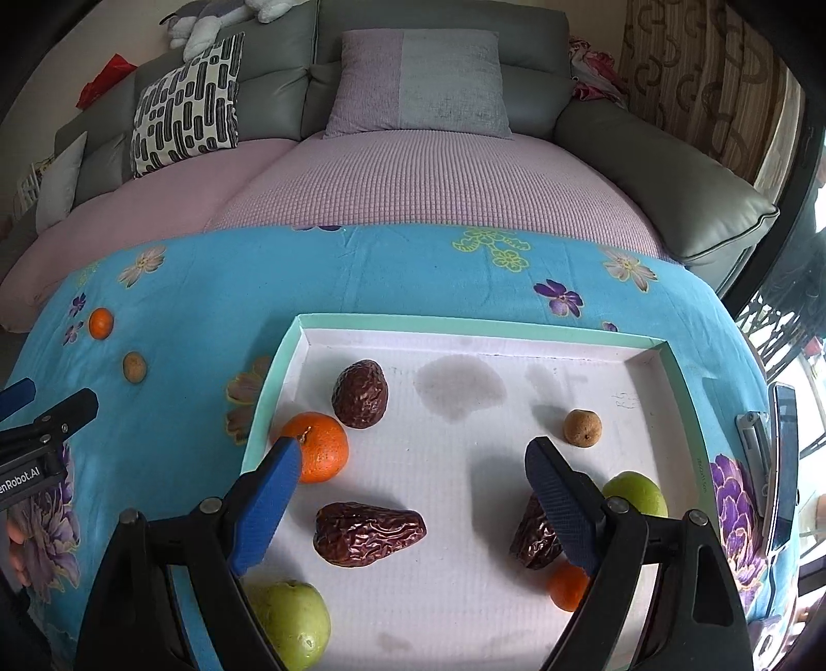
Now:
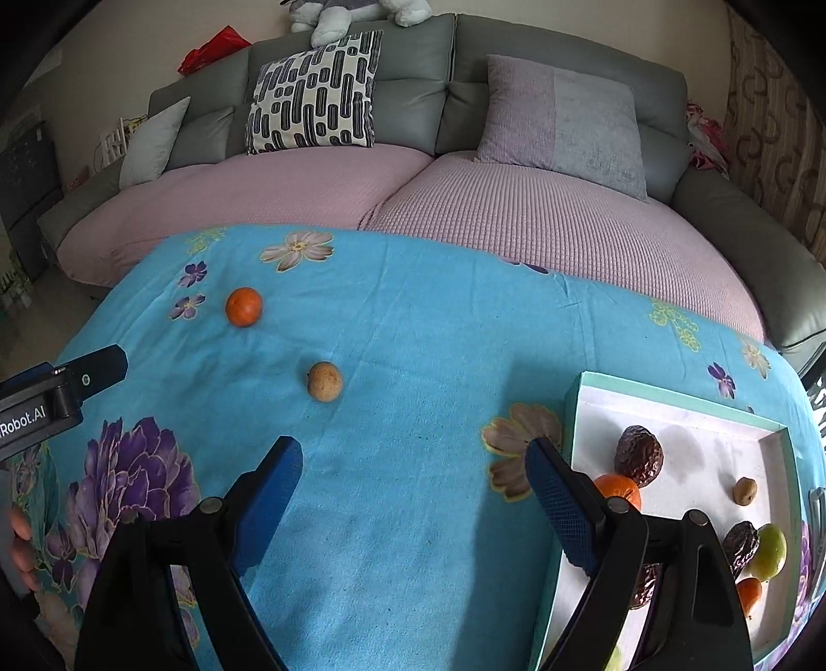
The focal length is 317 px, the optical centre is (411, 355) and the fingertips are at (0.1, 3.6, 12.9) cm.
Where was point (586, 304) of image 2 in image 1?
[366, 249]
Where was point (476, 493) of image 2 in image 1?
[212, 438]
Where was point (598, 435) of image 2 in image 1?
[331, 376]
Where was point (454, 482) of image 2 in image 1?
[196, 431]
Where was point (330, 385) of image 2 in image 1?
[133, 369]
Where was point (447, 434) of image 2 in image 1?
[202, 392]
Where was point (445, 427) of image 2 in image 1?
[202, 387]
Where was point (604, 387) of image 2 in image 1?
[331, 326]
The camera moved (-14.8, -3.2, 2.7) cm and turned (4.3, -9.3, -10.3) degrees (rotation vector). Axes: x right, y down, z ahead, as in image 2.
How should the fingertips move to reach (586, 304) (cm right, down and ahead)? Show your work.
In image 1: (366, 249)
Lens distortion: too large to triangulate
Estimated depth ≈ 27.0 cm
Right of the camera ≈ 17.0 cm
Down from the camera ≈ -4.9 cm
Offset = (right, down, depth) - fingertips = (17.0, -4.9, 27.0) - (0.1, 3.6, 12.9) = (16.9, -8.5, 14.1) cm
Between the fingers? no
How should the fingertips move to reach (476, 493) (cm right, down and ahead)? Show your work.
In image 1: (212, 438)
Lens distortion: too large to triangulate
Estimated depth ≈ 16.7 cm
Right of the camera ≈ 3.8 cm
Down from the camera ≈ 7.9 cm
Offset = (right, down, depth) - fingertips = (3.8, 7.9, 16.7) - (0.1, 3.6, 12.9) = (3.7, 4.3, 3.8) cm
Between the fingers? no
